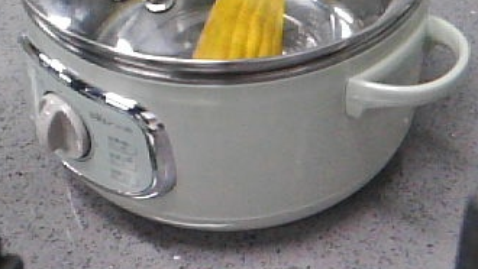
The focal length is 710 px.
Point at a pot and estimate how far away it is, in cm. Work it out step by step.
Pixel: (255, 143)
Edge pixels: (29, 66), (456, 30)
Span in the image = √((456 - 29)² + (66 - 30)²) = 429 px
True span ≈ 22.7 cm
Depth = focal length · true span / span in the image = 710 · 22.7 / 429 = 37.6 cm
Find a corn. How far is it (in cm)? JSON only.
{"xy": [245, 18], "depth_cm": 43.5}
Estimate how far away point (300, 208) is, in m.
0.397
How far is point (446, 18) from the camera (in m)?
0.583
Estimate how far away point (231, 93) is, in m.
0.334
